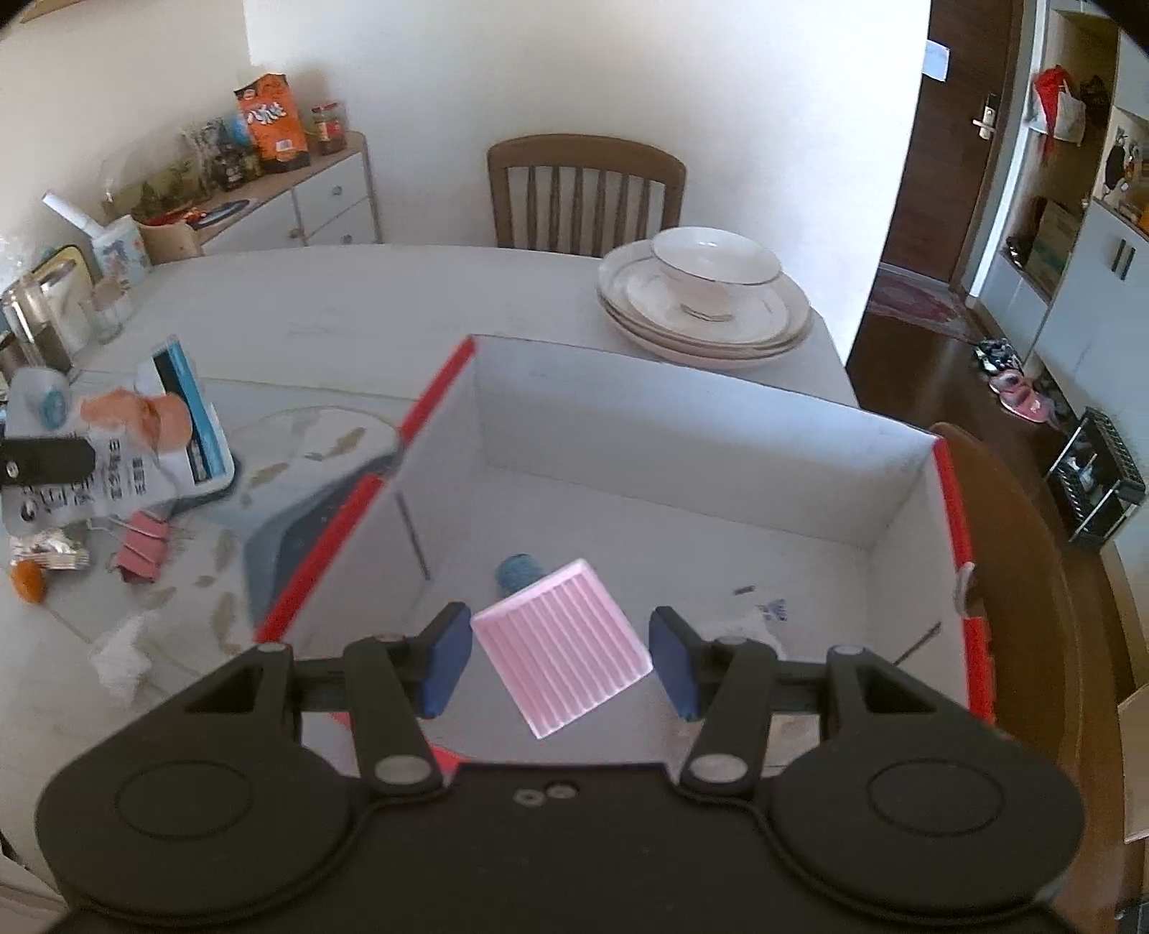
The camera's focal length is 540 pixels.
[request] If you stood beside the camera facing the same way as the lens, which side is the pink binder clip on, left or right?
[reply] left
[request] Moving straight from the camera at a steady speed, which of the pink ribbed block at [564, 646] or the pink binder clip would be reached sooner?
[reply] the pink ribbed block
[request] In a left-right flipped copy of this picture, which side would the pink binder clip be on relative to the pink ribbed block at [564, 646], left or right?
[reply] right
